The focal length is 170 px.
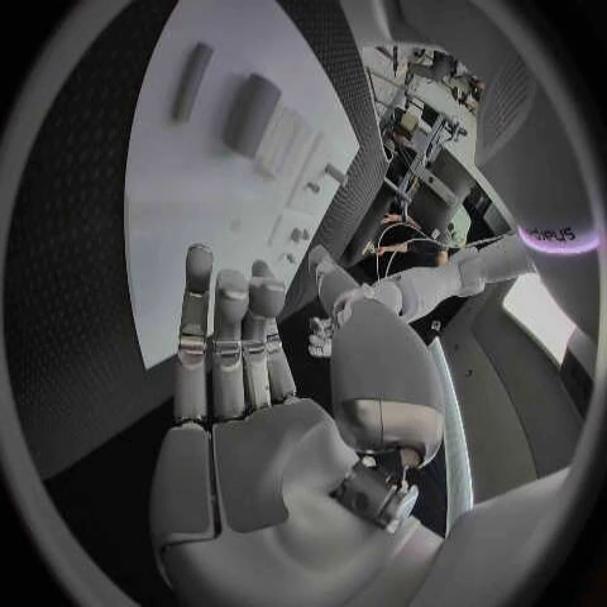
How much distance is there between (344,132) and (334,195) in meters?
0.139

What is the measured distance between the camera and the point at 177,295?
18.9 cm

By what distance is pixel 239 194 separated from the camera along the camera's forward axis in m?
0.184

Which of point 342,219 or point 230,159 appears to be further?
point 342,219

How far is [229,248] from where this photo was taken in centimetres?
22.5

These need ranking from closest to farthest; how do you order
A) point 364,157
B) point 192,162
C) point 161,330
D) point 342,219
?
point 192,162
point 161,330
point 364,157
point 342,219

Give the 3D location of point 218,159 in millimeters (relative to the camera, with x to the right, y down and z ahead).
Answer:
(-80, -114, 136)

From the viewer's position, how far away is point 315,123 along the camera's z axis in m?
0.190

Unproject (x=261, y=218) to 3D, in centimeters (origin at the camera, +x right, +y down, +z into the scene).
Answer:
(-5.6, -10.2, 24.1)

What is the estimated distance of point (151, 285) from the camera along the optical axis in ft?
0.475

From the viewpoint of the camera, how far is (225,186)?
162 mm

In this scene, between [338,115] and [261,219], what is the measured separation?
0.189 metres

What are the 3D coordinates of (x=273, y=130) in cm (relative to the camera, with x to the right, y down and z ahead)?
(-2.8, -15.8, 15.6)

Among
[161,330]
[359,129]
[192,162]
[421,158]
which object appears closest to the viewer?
[192,162]

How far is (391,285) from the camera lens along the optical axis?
37.2 centimetres

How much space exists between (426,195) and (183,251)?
147.3 centimetres

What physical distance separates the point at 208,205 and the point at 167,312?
4.94 inches

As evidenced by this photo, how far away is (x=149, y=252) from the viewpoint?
12.6 centimetres

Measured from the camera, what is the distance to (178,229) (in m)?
0.143

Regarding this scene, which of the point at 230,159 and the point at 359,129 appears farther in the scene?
the point at 359,129

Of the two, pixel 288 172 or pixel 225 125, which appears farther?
pixel 288 172

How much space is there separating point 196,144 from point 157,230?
0.241ft

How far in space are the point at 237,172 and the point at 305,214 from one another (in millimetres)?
186
